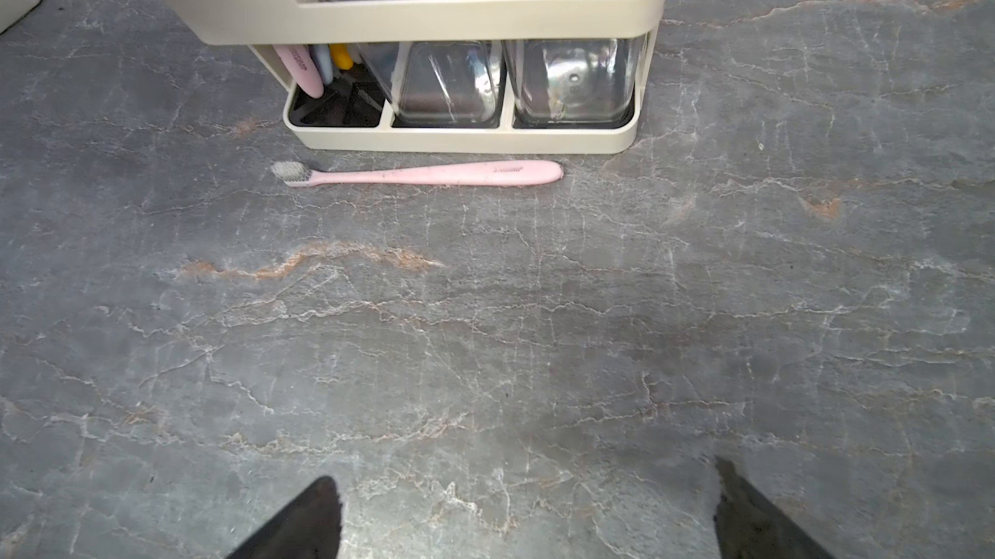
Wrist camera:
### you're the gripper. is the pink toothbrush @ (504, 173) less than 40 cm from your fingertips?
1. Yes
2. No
1.

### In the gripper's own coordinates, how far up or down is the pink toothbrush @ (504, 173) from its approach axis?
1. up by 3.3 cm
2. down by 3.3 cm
1.

